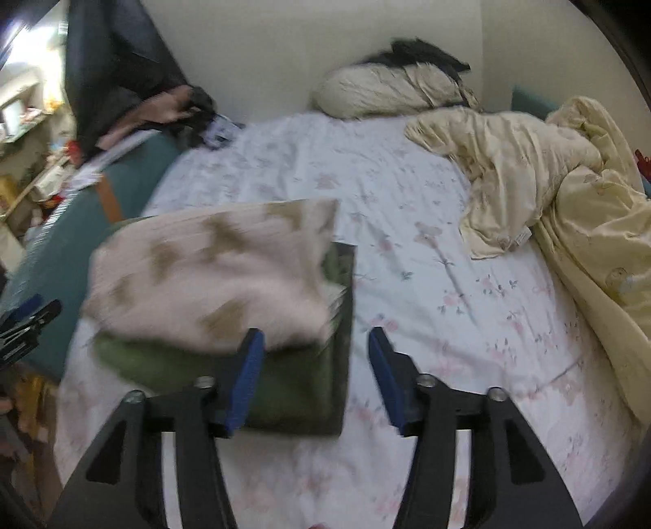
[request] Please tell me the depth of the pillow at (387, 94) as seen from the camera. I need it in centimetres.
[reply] approximately 77.4 cm
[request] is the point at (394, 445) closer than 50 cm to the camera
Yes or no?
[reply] yes
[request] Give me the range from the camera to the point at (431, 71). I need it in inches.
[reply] approximately 27.5 in
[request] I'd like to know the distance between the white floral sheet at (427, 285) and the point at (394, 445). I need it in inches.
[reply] approximately 8.6 in
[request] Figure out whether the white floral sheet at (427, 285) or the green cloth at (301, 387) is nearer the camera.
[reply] the green cloth
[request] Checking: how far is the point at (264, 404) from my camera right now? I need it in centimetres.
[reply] approximately 17.8 cm
